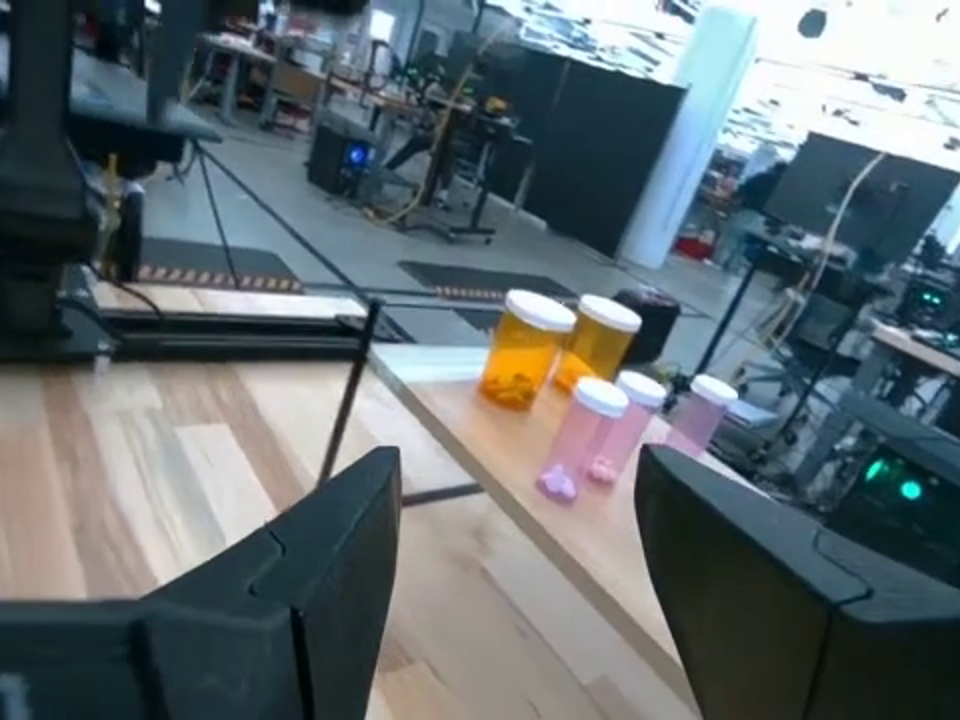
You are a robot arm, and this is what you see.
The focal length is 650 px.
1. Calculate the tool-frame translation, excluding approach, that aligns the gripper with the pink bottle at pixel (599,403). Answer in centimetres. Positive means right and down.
(5.6, 7.2)
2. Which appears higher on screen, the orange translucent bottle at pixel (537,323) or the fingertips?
the orange translucent bottle at pixel (537,323)
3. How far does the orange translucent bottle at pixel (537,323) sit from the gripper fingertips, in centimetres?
28.5
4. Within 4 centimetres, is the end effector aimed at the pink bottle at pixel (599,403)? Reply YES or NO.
NO
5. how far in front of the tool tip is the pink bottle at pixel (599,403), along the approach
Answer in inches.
7.5
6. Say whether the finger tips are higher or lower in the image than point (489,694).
higher
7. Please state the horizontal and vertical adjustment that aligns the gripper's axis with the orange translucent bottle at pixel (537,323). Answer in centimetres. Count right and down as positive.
(3.5, 5.9)
